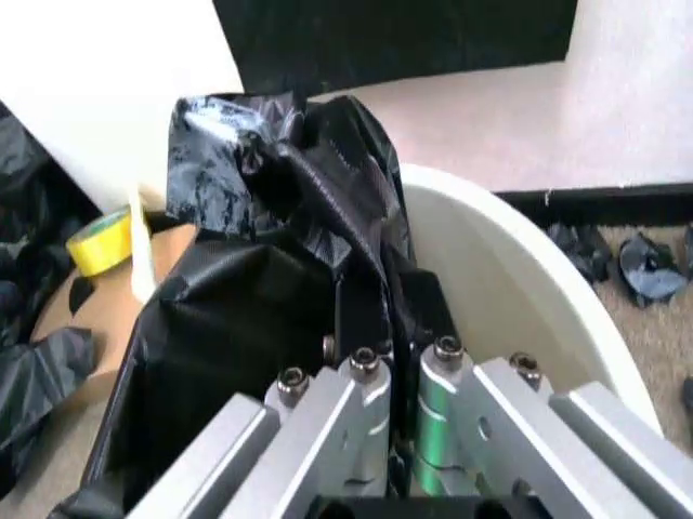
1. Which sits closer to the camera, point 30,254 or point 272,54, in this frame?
Point 272,54
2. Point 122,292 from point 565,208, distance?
0.646 m
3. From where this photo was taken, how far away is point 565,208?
0.451 m
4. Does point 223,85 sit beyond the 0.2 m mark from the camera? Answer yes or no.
Yes
